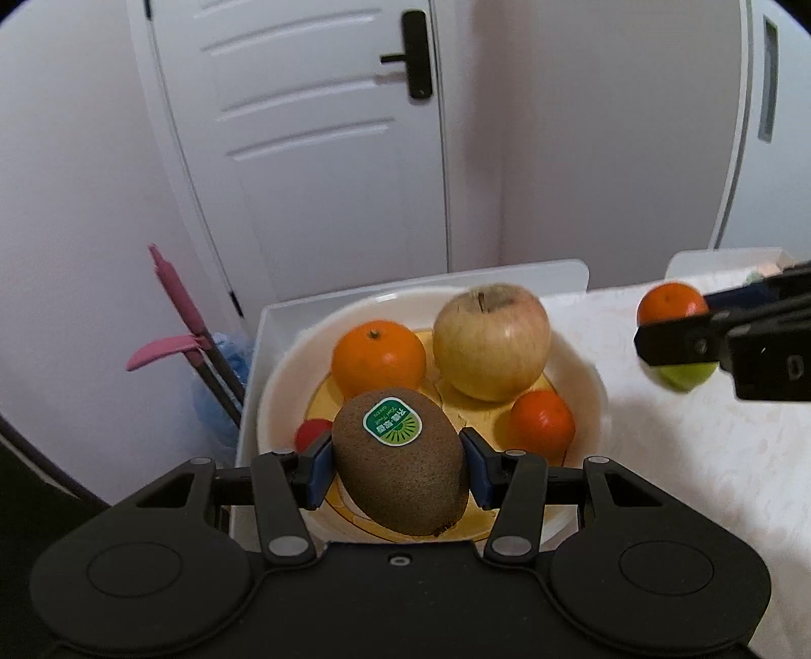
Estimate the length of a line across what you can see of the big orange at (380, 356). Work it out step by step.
Actual size ≈ 5.7 cm
Edges: (331, 364), (424, 350)
Apparent size = √((424 − 331)² + (364 − 350)²) = 94 px
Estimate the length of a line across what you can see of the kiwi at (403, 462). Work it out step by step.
Actual size ≈ 4.5 cm
Edges: (338, 472), (464, 454)
Apparent size = √((464 − 338)² + (472 − 454)²) = 127 px
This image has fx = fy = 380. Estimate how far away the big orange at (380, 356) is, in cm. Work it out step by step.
Depth = focal length × actual size / apparent size = 380 × 5.7 / 94 = 23.0 cm
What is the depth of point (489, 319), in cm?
20.0
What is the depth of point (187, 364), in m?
0.962
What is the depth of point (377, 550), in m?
0.061
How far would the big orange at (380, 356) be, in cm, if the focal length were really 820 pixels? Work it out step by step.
Depth = focal length × actual size / apparent size = 820 × 5.7 / 94 = 49.7 cm
